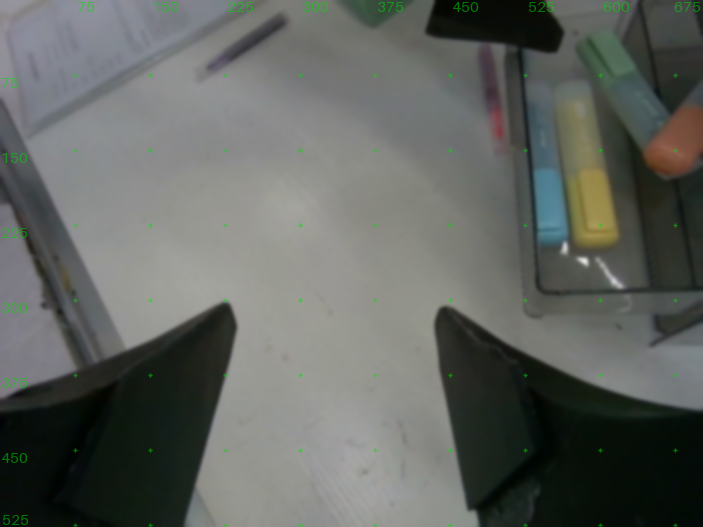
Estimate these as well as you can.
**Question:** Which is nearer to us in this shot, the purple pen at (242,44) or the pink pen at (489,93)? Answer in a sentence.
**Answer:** Looking at the purple pen at (242,44) and the pink pen at (489,93), what sits nearer the lens is the pink pen.

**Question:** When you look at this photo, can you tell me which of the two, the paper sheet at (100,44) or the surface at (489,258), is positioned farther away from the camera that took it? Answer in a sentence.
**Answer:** Comparing the surface at (489,258) and the paper sheet at (100,44), the more distant object is the paper sheet at (100,44).

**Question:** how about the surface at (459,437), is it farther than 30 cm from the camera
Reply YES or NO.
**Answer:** NO.

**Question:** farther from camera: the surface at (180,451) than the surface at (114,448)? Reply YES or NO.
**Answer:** YES.

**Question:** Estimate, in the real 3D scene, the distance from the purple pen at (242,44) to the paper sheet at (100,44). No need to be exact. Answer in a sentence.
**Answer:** The purple pen at (242,44) and the paper sheet at (100,44) are 21 cm apart.

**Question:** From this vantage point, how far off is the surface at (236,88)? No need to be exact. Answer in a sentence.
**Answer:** The distance from the camera to the surface at (236,88) is 45 cm.

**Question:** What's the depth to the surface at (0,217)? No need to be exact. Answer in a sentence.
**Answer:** The estimated depth of the surface at (0,217) from the camera is 45 cm.

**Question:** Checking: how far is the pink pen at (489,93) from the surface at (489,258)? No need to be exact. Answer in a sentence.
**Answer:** Between the pink pen at (489,93) and the surface at (489,258), the distance is 16 cm.

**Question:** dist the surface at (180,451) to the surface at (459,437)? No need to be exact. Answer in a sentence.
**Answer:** The actual distance between the surface at (180,451) and the surface at (459,437) is close to 7 cm.

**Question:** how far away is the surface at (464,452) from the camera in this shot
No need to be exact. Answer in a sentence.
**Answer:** The range from the camera to the surface at (464,452) is 12 cm.

